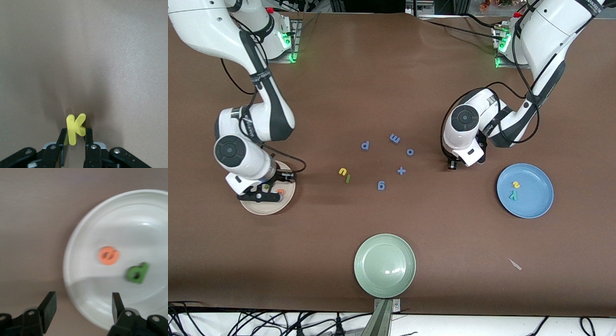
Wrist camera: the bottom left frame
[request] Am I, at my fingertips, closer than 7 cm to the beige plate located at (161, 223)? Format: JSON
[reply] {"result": false}
